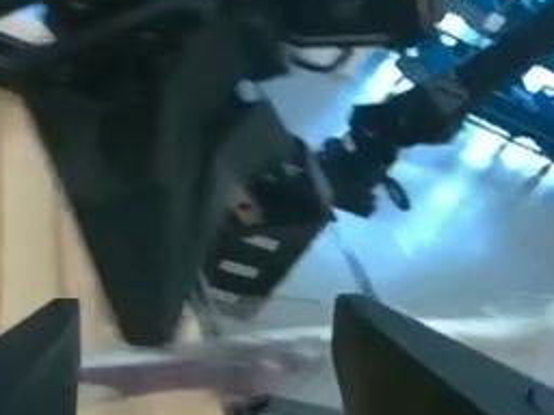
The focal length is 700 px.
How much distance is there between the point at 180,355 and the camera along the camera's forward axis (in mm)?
154

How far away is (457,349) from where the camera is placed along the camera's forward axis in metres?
0.09

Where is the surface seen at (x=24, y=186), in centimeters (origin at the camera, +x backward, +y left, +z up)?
(-49.1, 18.5, 1.5)

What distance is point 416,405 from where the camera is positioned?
3.35 inches

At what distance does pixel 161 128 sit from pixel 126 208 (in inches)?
0.84

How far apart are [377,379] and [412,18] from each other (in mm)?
137

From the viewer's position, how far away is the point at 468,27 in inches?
183.01

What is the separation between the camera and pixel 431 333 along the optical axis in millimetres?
94

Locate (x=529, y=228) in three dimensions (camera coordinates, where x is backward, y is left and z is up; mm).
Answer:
(-4224, -1373, -112)

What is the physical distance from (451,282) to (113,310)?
10.045 feet

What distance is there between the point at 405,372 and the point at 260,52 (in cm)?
14.3

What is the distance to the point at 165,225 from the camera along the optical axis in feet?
0.53

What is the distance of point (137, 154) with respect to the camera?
0.559 feet

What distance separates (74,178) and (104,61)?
0.100 feet

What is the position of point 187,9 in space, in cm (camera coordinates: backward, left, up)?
(-16.3, 2.1, 4.7)

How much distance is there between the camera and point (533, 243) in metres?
4.06

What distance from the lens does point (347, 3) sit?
206 millimetres
